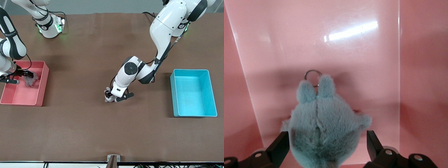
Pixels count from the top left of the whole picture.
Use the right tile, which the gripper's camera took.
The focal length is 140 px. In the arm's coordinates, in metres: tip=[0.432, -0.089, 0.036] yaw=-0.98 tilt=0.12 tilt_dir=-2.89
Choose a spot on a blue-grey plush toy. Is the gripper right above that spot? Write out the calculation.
Blue-grey plush toy: at (326, 133)
Going straight down, the gripper lands at: (328, 133)
Gap right in the picture ≈ 0.001 m
Gap up in the picture ≈ 0.016 m
Picture right, in the arm's axes = (cos(yaw), sin(yaw)) = (cos(-0.98), sin(-0.98)) = (0.557, -0.830)
Picture up, in the arm's axes = (-sin(yaw), cos(yaw)) = (0.830, 0.557)
Move = gap right · picture right + gap up · picture up = 0.001 · (0.557, -0.830) + 0.016 · (0.830, 0.557) = (0.014, 0.008) m
Target = tip + move = (0.432, -0.089) + (0.014, 0.008) = (0.446, -0.081) m
Length of the move = √(0.014² + 0.008²) = 0.016 m
Lined up (within 0.02 m)? 0.016 < 0.02, so yes
